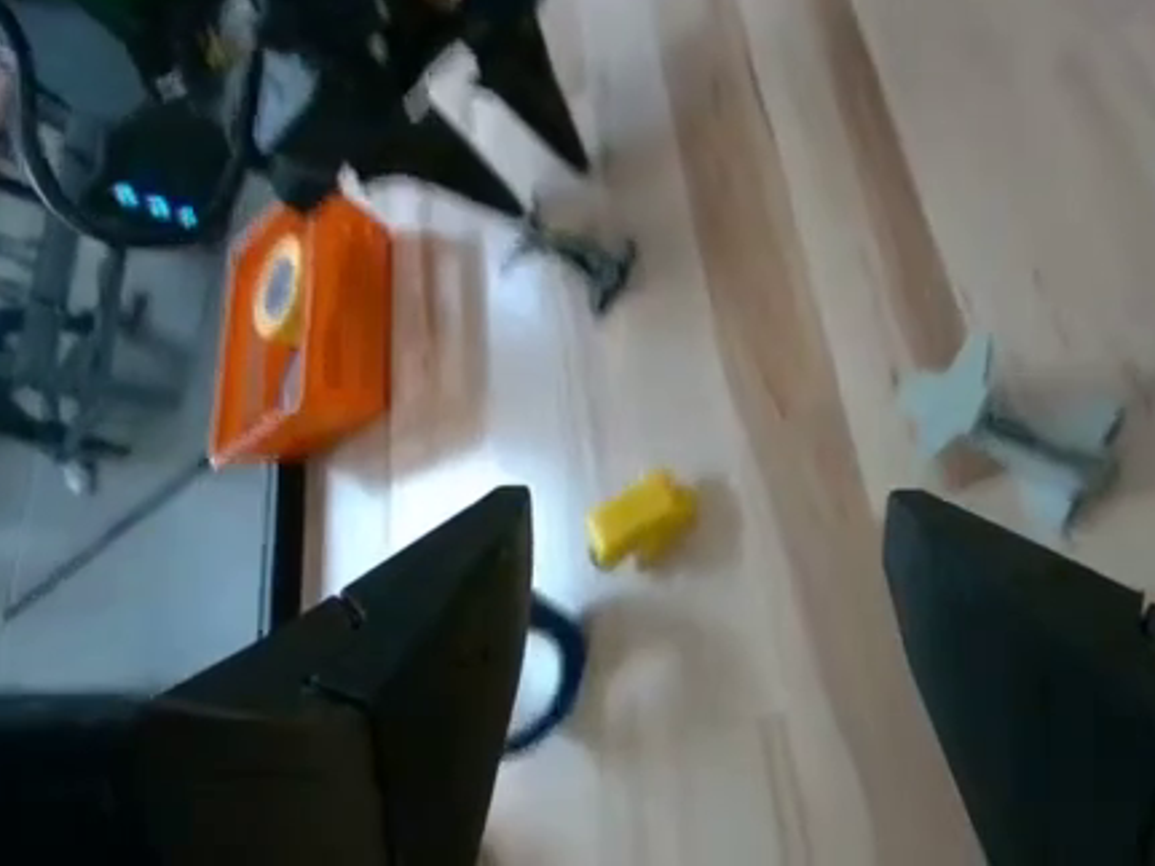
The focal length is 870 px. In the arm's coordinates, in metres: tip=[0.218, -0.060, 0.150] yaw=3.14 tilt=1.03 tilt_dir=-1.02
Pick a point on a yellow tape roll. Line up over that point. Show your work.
Yellow tape roll: pixel (280, 298)
Spot straight below the gripper: (1092, 688)
Gap right in the image: about -0.364 m
Gap up in the image: about 0.243 m
Image right, in the arm's axes = (cos(yaw), sin(yaw)) = (cos(3.14), sin(3.14)) = (-1.000, 0.002)
Image up, in the arm's axes = (-sin(yaw), cos(yaw)) = (-0.002, -1.000)
Move = gap right * image right + gap up * image up = -0.364 * (-1.000, 0.002) + 0.243 * (-0.002, -1.000) = (0.364, -0.244) m
Goal = tip + move = (0.218, -0.060) + (0.364, -0.244) = (0.582, -0.304) m
Length of the move = sqrt(0.364^2 + (-0.244)^2) = 0.438 m
Lined up to begin with (within 0.02 m)? 0.438 >= 0.02, so no
